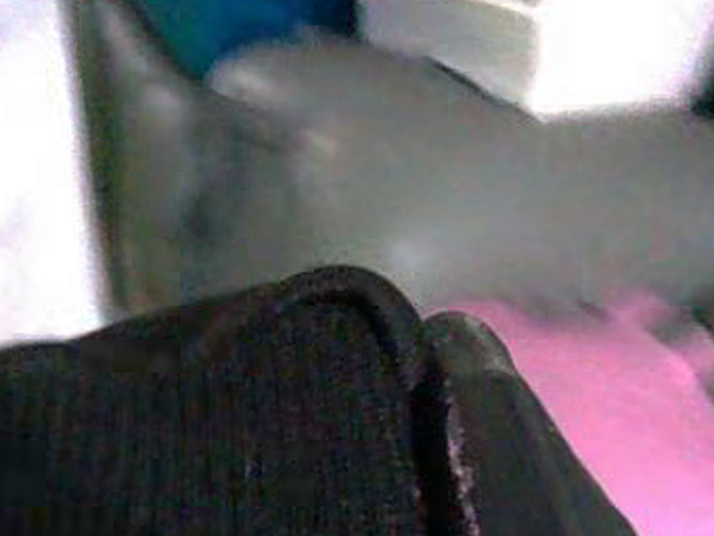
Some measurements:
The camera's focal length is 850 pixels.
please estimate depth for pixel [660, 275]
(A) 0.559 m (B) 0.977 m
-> (B) 0.977 m
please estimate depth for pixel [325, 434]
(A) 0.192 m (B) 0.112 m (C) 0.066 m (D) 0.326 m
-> (C) 0.066 m
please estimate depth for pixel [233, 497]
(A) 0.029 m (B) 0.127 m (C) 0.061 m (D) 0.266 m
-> (C) 0.061 m
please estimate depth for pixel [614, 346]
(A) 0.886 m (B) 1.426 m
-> (A) 0.886 m
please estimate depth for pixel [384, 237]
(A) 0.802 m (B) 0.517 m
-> (A) 0.802 m
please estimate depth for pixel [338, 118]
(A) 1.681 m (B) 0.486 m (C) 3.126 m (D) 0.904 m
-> (D) 0.904 m
